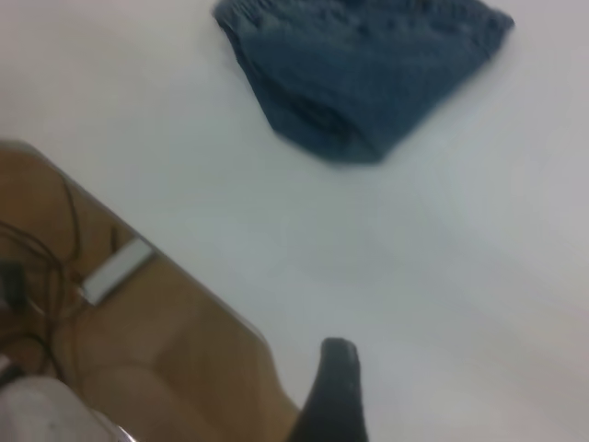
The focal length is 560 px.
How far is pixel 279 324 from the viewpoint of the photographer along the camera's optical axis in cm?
41.2

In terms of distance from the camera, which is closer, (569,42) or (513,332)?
(513,332)

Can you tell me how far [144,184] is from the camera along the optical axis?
48.3 centimetres

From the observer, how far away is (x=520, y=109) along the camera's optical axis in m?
0.51

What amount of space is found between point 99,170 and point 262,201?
148 millimetres

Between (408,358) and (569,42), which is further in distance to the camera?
(569,42)

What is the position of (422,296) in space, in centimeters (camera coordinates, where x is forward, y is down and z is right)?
(42.0, 5.3, 10.0)

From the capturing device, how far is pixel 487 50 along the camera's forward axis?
1.744 feet

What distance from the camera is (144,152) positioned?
0.50m

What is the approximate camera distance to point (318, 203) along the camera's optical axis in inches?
18.28

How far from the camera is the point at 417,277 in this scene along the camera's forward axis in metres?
0.43

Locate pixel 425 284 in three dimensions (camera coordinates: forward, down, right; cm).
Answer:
(42.5, 4.4, 10.3)

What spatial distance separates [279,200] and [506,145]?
0.671ft

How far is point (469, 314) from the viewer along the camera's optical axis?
41.3 cm

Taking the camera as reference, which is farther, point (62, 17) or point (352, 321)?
point (62, 17)

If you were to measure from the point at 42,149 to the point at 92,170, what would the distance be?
5.6cm

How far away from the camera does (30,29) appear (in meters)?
0.59

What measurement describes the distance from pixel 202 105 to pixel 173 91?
3.5cm

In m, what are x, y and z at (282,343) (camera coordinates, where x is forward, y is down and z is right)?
(0.404, 0.085, -0.005)

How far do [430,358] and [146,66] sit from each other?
382mm

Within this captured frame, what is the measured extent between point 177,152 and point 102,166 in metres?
0.07
